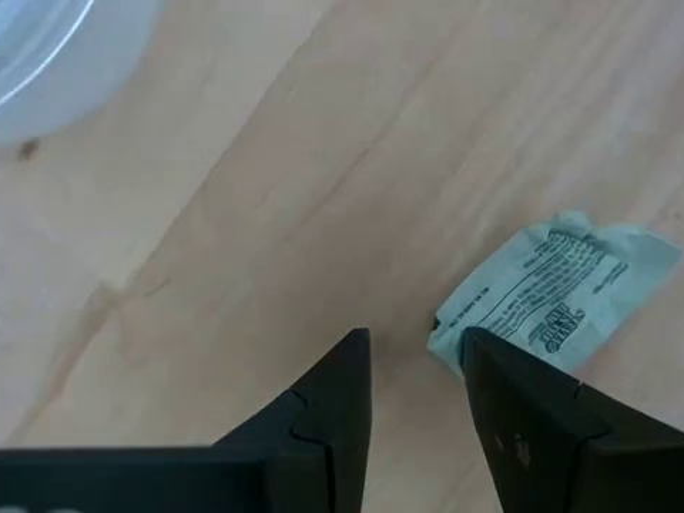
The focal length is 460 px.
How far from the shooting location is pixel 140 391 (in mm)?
111

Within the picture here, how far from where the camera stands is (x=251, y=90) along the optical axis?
10.8 centimetres

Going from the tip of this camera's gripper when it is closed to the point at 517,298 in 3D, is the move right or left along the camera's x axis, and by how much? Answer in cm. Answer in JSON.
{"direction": "right", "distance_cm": 2.3}

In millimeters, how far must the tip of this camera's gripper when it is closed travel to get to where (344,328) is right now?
17

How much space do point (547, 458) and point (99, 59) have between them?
0.118 metres

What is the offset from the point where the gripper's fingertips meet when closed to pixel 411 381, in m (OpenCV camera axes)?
(-0.001, 0.010, 0.002)

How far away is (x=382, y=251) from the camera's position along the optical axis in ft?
0.358

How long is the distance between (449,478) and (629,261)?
67 mm

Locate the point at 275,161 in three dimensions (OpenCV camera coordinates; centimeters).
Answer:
(-1.5, -2.2, 10.9)

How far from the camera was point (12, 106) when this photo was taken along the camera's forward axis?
9.9cm

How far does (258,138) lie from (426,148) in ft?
0.129

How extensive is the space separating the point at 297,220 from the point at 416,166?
0.031 metres

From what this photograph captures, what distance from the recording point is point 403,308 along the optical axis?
0.109 meters

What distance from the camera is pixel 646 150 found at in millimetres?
108

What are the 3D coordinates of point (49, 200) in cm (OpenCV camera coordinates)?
(-6.7, -1.3, 11.0)

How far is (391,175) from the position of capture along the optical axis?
108 millimetres

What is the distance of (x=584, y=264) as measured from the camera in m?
0.102

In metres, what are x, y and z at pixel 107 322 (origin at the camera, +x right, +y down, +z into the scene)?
(-0.054, 0.015, 0.110)

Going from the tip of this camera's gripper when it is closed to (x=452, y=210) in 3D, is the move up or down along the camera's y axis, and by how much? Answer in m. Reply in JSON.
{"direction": "up", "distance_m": 0.031}

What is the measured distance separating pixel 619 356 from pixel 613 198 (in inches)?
1.54

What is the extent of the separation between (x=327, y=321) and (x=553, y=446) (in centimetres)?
5.9

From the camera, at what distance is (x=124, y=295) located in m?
0.110
